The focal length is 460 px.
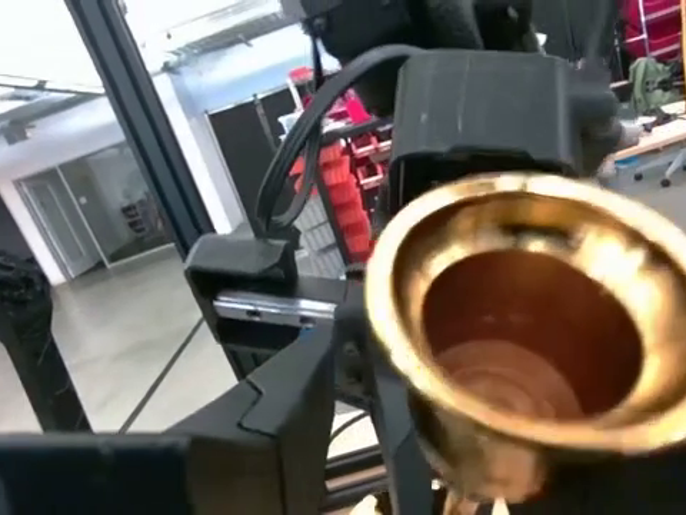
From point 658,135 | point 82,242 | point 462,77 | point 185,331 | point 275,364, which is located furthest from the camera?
point 82,242

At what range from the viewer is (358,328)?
0.152m

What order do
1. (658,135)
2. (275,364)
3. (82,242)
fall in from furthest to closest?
(82,242) > (658,135) > (275,364)

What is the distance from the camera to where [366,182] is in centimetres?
223.1

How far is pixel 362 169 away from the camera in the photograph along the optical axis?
2.244 meters

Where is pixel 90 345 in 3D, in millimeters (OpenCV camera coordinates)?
(-2353, 821, 4363)

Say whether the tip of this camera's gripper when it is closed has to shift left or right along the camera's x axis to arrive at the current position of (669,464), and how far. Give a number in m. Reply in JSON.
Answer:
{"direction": "right", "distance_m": 0.019}

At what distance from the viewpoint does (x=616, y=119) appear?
114mm

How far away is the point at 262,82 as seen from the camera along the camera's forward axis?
15.153 feet

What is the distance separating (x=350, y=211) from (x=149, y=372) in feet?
6.619

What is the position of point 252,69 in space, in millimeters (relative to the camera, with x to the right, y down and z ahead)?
(-895, -1856, 4613)

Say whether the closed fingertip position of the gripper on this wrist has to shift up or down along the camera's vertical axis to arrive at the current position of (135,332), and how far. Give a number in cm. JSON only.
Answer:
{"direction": "down", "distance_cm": 67.5}

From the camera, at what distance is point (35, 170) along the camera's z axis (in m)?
4.776

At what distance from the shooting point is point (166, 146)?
0.457 meters

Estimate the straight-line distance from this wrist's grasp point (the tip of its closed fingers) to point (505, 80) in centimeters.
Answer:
7.1

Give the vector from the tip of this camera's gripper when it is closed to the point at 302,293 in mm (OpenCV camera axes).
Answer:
(-28, -6, 61)

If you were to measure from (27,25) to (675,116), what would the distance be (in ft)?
14.955

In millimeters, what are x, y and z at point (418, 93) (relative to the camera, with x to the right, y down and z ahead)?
(19, -42, 120)

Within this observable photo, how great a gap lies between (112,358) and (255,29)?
3.273 m

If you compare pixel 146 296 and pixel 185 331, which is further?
pixel 146 296

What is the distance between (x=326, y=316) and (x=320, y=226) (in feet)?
8.254

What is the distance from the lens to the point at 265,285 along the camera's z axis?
17.0cm

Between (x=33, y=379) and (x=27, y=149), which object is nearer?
(x=33, y=379)

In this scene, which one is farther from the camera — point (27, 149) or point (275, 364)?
point (27, 149)

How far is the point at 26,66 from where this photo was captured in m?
4.122

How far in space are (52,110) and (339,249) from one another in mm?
3789

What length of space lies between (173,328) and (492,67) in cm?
433.0
